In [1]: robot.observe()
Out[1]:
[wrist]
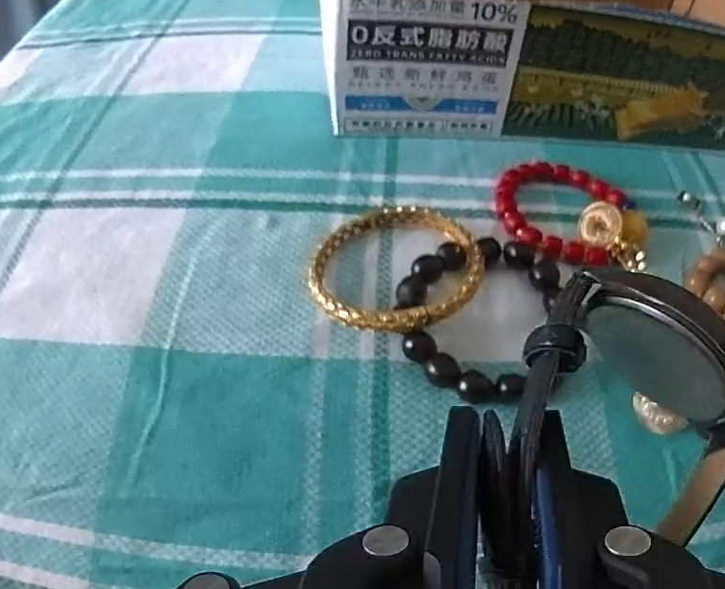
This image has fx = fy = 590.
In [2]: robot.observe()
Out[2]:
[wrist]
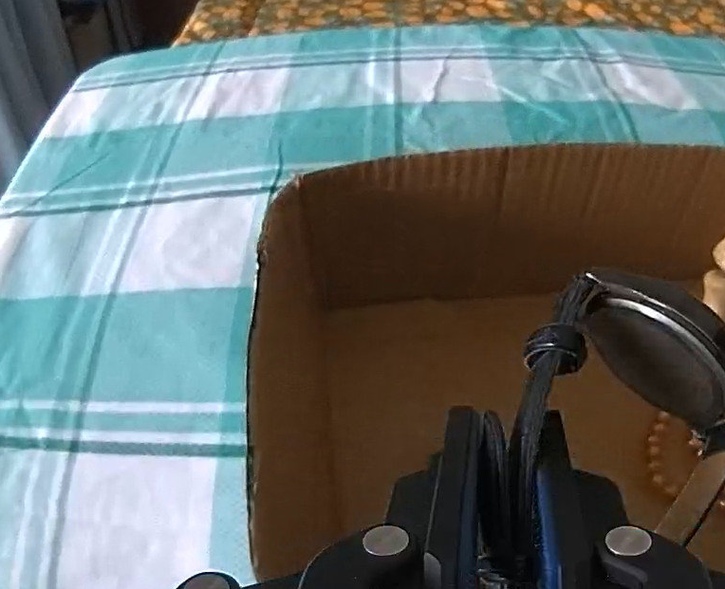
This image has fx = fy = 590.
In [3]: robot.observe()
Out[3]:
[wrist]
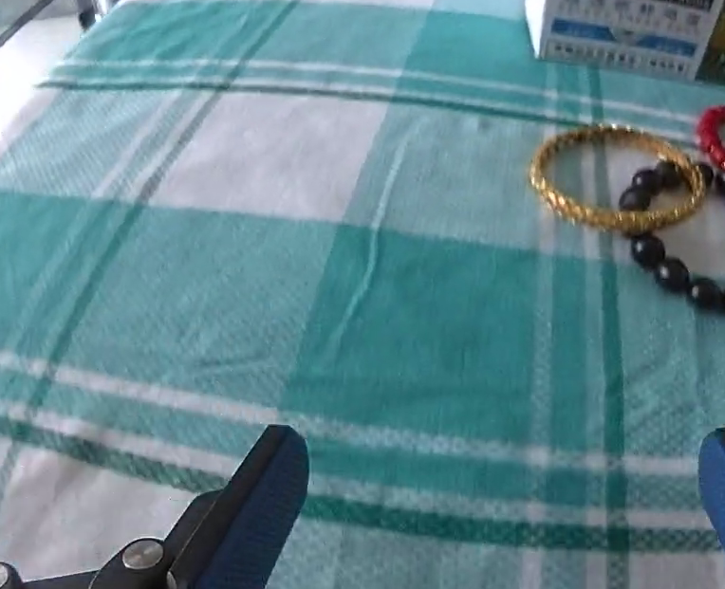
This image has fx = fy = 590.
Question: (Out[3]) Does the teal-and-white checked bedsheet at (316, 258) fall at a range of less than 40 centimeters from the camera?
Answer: yes

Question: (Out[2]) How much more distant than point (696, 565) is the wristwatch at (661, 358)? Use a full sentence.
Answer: The extra depth of the wristwatch at (661, 358) over point (696, 565) is 4.6 centimeters.

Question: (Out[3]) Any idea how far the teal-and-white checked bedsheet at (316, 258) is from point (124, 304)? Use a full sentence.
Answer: The segment joining the teal-and-white checked bedsheet at (316, 258) and point (124, 304) has a length of 6.6 centimeters.

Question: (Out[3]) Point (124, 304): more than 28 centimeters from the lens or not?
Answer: no

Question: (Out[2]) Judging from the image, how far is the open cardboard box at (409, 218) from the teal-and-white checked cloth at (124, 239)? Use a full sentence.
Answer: The open cardboard box at (409, 218) and the teal-and-white checked cloth at (124, 239) are 20.2 centimeters apart.

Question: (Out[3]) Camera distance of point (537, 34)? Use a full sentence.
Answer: The photo places point (537, 34) at a depth of 26.0 centimeters.

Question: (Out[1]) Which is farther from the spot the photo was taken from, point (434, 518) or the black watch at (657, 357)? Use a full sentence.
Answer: In terms of distance to the camera, between point (434, 518) and the black watch at (657, 357) the larger belongs to the black watch at (657, 357).

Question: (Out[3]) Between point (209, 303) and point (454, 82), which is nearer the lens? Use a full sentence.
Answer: Of point (454, 82) and point (209, 303), the shallower in depth is point (209, 303).

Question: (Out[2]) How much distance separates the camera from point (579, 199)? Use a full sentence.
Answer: The range from the camera to point (579, 199) is 24.5 centimeters.

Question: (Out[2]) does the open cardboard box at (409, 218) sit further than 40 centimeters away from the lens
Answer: no

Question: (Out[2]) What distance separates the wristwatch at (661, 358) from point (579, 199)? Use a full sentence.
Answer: The distance of the wristwatch at (661, 358) from point (579, 199) is about 15.0 centimeters.

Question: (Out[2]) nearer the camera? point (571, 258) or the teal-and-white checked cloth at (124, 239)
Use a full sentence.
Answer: Out of point (571, 258) and the teal-and-white checked cloth at (124, 239), closest to the camera is point (571, 258).

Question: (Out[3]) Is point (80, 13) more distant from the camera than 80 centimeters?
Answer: yes

